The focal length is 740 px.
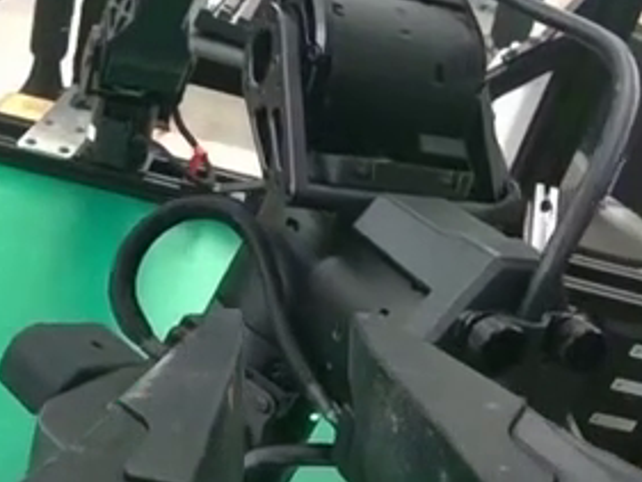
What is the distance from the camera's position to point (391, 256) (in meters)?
0.20

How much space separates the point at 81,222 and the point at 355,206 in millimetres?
409

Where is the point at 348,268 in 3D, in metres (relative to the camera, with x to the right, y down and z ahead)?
(0.007, 0.008, 0.213)

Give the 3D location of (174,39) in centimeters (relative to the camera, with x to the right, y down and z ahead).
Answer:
(-11.5, -15.7, 56.4)

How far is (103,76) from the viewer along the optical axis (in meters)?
0.59

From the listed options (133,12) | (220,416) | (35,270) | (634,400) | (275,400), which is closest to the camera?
(220,416)

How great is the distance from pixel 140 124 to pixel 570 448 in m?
0.62

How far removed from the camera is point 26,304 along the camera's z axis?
0.47 meters

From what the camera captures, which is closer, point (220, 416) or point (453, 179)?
point (220, 416)

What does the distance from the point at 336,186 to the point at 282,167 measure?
0.059 feet

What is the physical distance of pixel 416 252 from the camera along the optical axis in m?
0.20

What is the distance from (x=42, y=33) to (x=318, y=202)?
2.77 metres

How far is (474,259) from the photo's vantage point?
191mm

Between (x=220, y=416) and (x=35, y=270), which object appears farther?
(x=35, y=270)

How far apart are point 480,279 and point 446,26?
0.11 m

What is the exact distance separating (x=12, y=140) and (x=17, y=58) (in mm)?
2912

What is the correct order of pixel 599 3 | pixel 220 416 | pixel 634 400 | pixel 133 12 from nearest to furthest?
pixel 220 416, pixel 133 12, pixel 599 3, pixel 634 400

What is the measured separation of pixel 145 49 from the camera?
568mm

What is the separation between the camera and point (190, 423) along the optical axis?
0.07 meters

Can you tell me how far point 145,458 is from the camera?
63mm

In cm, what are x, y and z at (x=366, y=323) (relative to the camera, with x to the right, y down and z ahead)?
(0.6, 1.1, 10.3)

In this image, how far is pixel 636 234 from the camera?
2.90m
